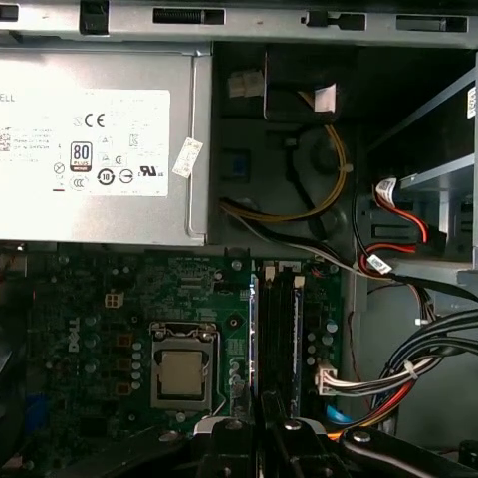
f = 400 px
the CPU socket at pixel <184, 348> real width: 4.7 centimeters
